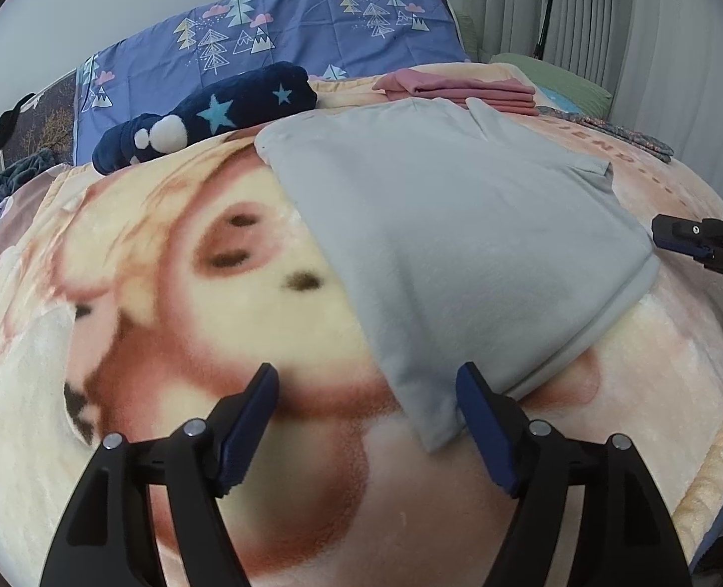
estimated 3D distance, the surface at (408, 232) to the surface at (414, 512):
125 mm
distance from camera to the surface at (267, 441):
104 mm
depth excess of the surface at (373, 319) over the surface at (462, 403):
25 mm
